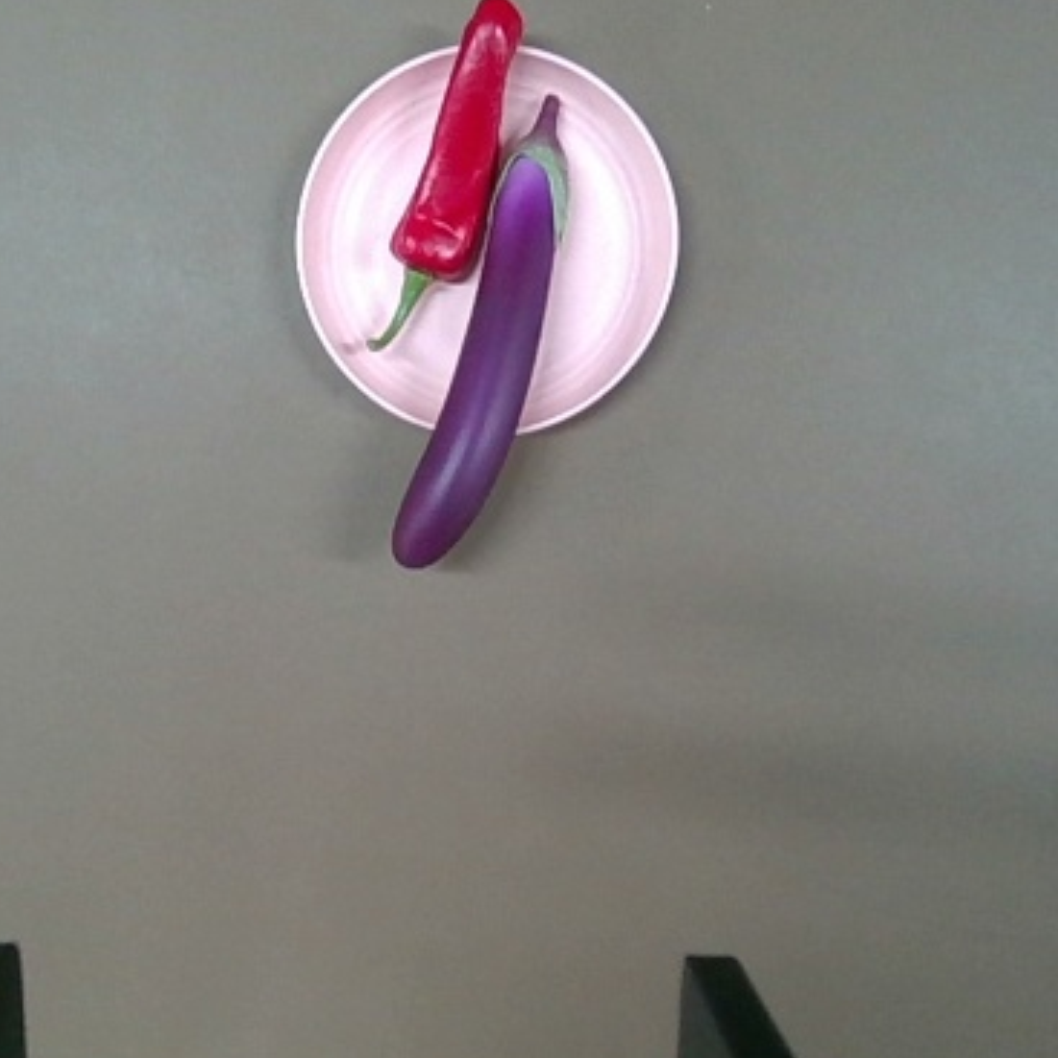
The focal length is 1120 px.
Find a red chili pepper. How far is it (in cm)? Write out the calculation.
Pixel: (456, 168)
Opposite edges: (414, 303), (516, 12)
Span in pixels = √((516 − 414)² + (303 − 12)²) = 308 px
Physical span ≈ 14.9 cm
Distance from the camera = focal length × physical span ÷ span in pixels = 1120 × 14.9 ÷ 308 = 54.2 cm
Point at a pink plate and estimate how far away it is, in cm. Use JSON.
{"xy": [621, 240], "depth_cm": 59.2}
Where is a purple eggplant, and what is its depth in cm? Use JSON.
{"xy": [488, 370], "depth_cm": 55.8}
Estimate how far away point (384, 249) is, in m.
0.603
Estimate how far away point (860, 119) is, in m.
0.586
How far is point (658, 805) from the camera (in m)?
0.650
